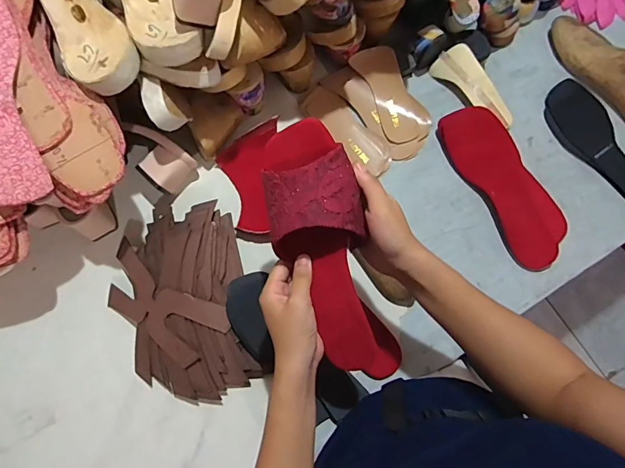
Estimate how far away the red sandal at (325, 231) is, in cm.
41.3
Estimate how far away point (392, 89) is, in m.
0.63
